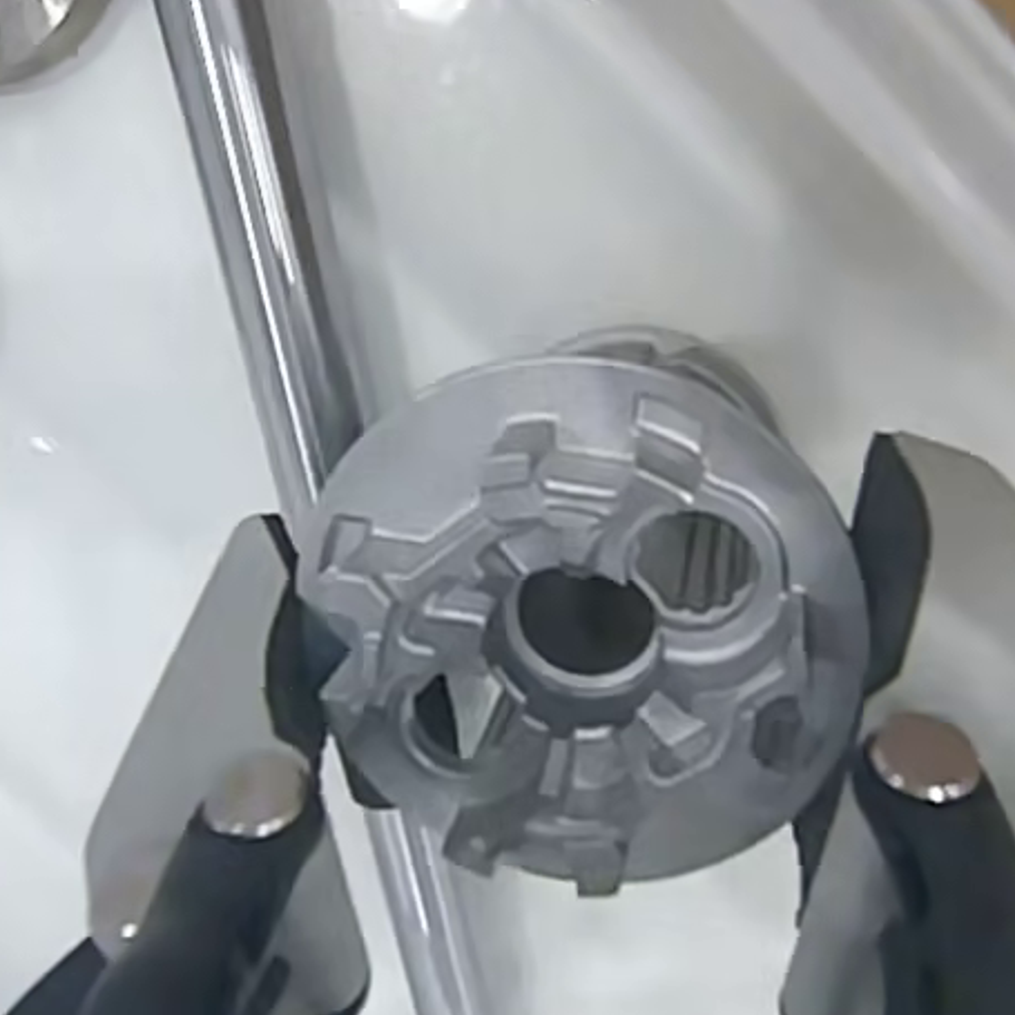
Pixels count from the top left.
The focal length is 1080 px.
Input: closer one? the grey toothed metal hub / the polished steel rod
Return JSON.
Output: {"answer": "grey toothed metal hub"}
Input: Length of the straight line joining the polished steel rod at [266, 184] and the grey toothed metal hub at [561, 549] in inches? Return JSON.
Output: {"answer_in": 2.8}
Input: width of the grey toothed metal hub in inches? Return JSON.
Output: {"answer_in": 2.1}
